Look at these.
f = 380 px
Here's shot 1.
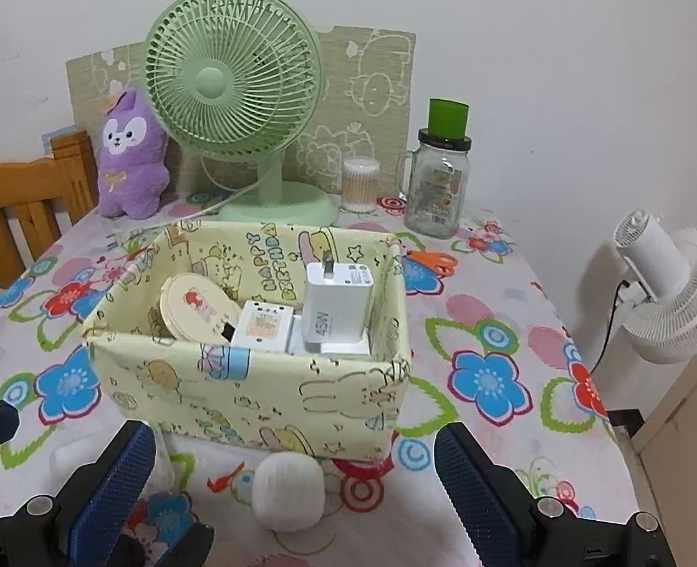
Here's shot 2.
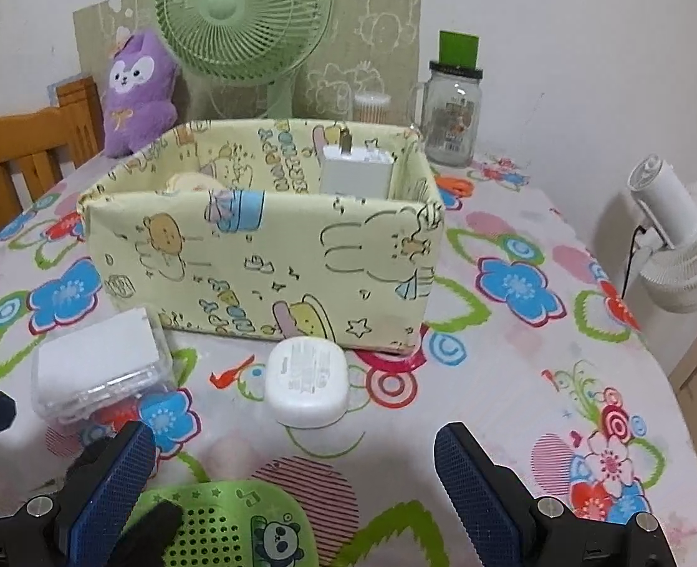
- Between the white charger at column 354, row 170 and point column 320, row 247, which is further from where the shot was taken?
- The white charger at column 354, row 170
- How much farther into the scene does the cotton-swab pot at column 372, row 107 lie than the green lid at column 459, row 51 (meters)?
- 0.10 m
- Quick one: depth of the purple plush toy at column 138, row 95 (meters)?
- 0.47 m
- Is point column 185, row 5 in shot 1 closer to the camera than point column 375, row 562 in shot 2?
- No
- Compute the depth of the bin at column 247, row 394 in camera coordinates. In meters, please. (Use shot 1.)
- 0.20 m
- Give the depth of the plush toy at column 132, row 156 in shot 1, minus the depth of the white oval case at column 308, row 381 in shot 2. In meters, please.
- 0.31 m
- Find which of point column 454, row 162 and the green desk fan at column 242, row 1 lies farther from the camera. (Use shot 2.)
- Point column 454, row 162
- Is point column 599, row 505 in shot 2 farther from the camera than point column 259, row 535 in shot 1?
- No
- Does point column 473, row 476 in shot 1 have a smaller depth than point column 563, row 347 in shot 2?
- Yes
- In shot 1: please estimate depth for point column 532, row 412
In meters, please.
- 0.29 m
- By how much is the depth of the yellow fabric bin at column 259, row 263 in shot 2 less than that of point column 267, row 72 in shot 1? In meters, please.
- 0.15 m
